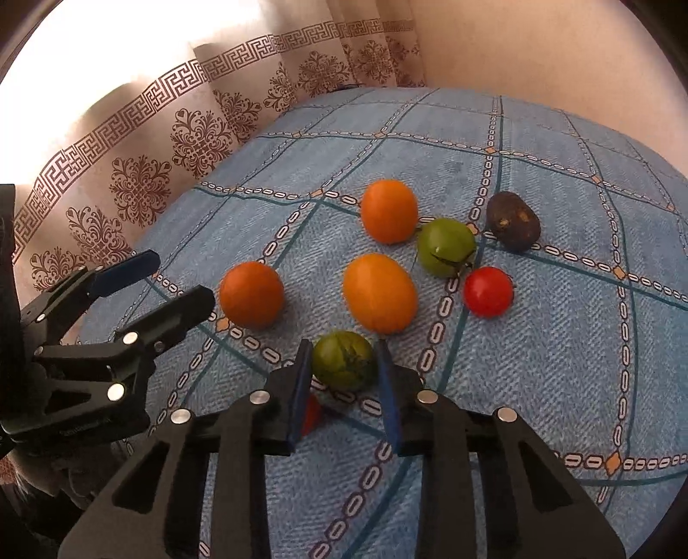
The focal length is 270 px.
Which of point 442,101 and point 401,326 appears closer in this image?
point 401,326

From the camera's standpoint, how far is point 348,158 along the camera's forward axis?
250 millimetres

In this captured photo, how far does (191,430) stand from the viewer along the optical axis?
2.39 inches

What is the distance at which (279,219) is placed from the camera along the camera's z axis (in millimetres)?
212

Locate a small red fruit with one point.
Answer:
(310, 413)

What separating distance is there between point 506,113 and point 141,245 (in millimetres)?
527

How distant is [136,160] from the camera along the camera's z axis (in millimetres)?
301

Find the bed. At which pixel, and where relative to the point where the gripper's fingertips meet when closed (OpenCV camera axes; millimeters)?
(537, 343), offset (103, -4, -21)

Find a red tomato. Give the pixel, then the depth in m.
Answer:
[488,291], 0.116 m

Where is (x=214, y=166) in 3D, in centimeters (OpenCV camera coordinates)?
(-20.4, -18.8, 36.5)

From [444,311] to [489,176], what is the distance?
0.14 m

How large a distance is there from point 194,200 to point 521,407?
36.8 cm

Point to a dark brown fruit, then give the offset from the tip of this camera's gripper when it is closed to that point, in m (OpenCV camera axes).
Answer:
(512, 221), offset (0.103, -0.073, 0.003)

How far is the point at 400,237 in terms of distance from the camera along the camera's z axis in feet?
0.53

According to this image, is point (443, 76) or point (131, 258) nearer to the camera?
point (131, 258)

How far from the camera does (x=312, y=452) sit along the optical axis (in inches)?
4.30

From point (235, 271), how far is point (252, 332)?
4.2 centimetres

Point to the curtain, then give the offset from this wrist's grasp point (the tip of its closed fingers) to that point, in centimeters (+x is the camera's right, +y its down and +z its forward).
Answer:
[142,172], offset (-33.0, -22.0, 19.0)

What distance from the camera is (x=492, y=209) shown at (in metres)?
0.14

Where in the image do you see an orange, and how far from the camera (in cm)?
[252,294], 13.2 cm

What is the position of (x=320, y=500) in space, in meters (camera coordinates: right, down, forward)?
(-0.010, 0.102, 0.093)

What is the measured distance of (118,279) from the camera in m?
0.14

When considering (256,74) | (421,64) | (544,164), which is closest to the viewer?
(544,164)
